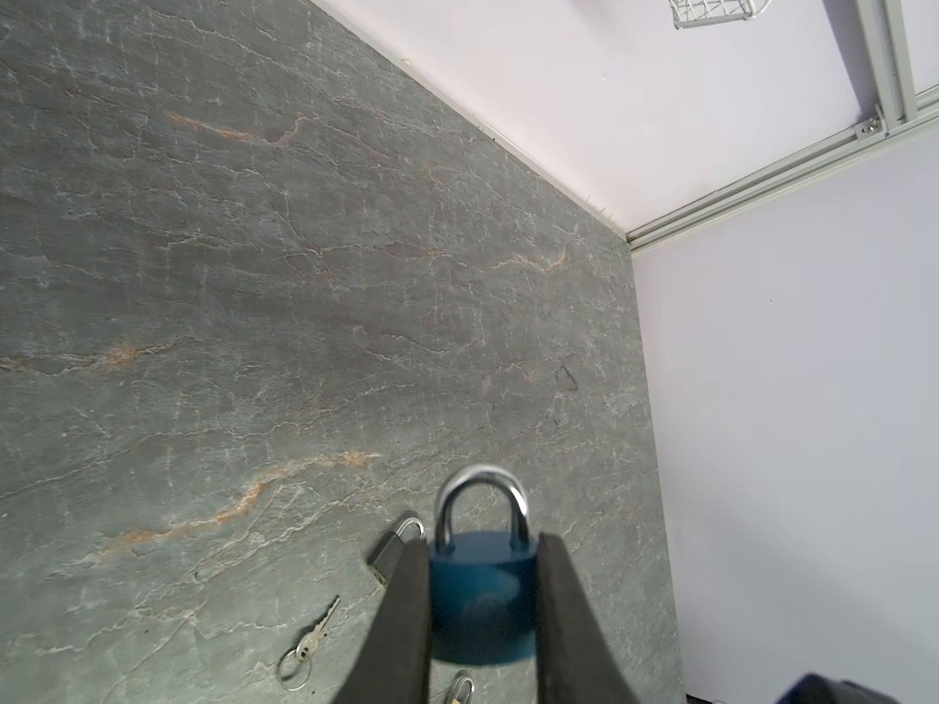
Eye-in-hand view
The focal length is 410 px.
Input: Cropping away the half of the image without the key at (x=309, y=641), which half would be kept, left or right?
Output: Left.
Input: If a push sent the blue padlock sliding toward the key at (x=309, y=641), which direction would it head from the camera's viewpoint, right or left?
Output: Left.
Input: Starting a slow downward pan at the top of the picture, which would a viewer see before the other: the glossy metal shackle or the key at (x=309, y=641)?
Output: The glossy metal shackle.
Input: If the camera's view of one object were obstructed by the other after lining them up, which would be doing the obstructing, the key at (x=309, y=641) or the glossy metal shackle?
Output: The glossy metal shackle.
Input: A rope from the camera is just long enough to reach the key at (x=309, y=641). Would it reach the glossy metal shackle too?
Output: Yes.
